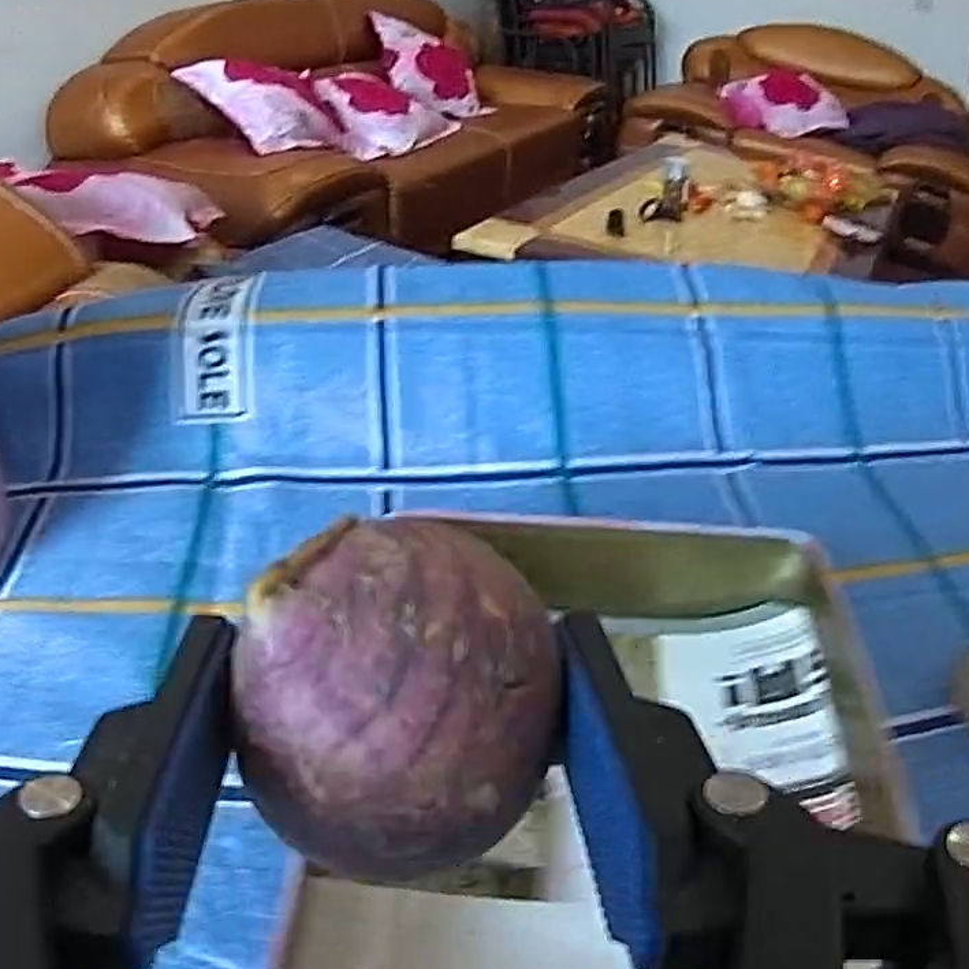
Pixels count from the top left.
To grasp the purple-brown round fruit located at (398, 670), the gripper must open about 4 cm.
